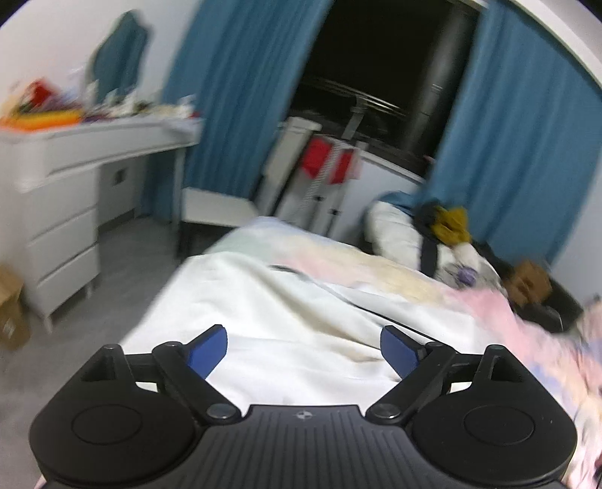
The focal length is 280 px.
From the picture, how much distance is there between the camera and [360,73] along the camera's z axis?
1616 millimetres

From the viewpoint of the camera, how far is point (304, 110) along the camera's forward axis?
1.77 meters

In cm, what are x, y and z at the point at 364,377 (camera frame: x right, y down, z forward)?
(8.0, 15.4, 34.6)

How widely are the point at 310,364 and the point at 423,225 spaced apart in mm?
1370

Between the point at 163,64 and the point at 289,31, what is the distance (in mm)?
872

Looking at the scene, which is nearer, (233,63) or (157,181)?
(233,63)

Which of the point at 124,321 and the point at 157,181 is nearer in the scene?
the point at 124,321

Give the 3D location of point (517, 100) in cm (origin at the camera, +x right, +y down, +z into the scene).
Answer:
(146.6, -111.3, 126.2)

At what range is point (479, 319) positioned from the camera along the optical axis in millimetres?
751

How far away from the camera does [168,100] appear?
1.58 meters

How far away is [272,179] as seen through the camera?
1469 mm

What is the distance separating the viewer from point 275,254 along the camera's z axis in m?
0.66

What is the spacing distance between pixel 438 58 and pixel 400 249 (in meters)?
1.48

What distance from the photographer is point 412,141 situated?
5.819 ft

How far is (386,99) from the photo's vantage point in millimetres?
1682

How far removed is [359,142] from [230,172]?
0.87 metres

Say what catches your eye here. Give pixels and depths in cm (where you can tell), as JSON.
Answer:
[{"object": "white drying rack", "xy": [327, 161], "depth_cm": 148.9}, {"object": "brown cardboard box", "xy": [11, 312]}]
